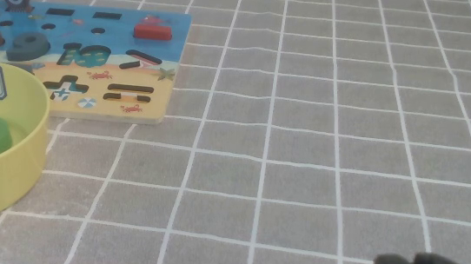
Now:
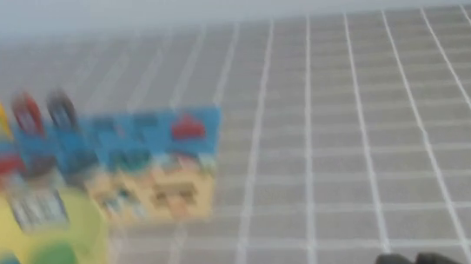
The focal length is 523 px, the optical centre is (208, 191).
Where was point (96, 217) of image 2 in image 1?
[38, 95]
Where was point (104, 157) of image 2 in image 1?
[57, 46]
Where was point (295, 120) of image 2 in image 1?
[266, 41]
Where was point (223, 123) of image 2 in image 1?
[191, 33]
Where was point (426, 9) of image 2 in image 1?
out of view
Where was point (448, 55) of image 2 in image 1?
[430, 4]
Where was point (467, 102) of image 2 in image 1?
[441, 50]
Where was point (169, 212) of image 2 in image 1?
[120, 111]
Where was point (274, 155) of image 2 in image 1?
[239, 72]
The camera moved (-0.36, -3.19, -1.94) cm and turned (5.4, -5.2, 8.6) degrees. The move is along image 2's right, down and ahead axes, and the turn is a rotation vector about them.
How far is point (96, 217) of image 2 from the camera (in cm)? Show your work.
Match in image 1: (38, 95)
Lens distortion: small
With the camera's turn undone = (38, 95) rotated by (-5.4, 5.2, -8.6) degrees = (82, 169)
Shift in y = 169 - 217 = -48 px
Pixels from centre = 169 - 191 = -22 px
Depth = (focal length · move down - pixels from centre · move ahead) / shift = (523 · (-3.19) - (-22) · (-1.94)) / (-48) = (-1668.37 - 42.68) / (-48) = -1711.05 / (-48) = 35.6 cm
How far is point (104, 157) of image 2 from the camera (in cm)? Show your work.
Match in image 1: (57, 46)
Lens distortion: small
With the camera's turn undone = (57, 46) rotated by (-5.4, 5.2, -8.6) degrees = (94, 120)
Shift in y = 120 - 157 = -37 px
Pixels from centre = 120 - 191 = -71 px
Depth = (focal length · move down - pixels from centre · move ahead) / shift = (523 · (-3.19) - (-71) · (-1.94)) / (-37) = (-1668.37 - 137.74) / (-37) = -1806.11 / (-37) = 48.8 cm
